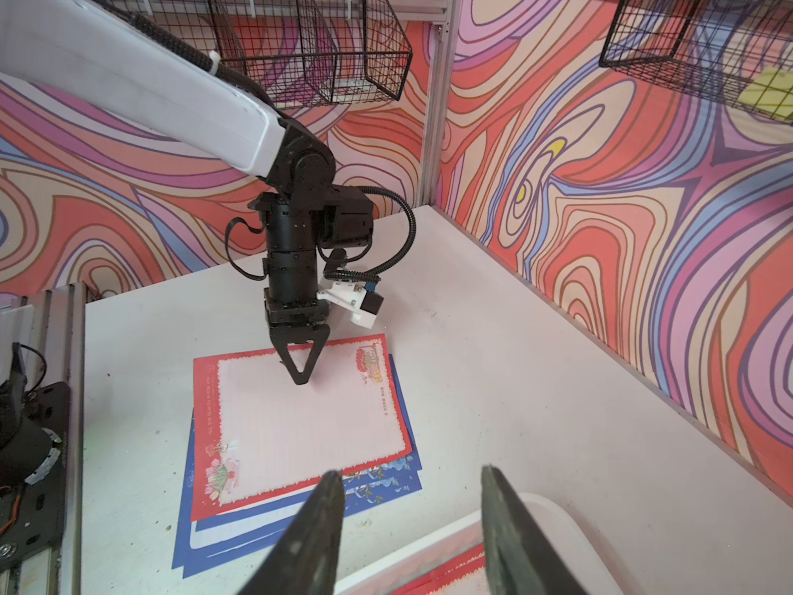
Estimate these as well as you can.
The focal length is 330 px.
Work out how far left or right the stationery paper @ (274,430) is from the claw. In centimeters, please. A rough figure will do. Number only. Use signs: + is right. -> -18
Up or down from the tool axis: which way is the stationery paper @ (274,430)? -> down
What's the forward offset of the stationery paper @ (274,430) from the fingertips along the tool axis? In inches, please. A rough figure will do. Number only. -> 10
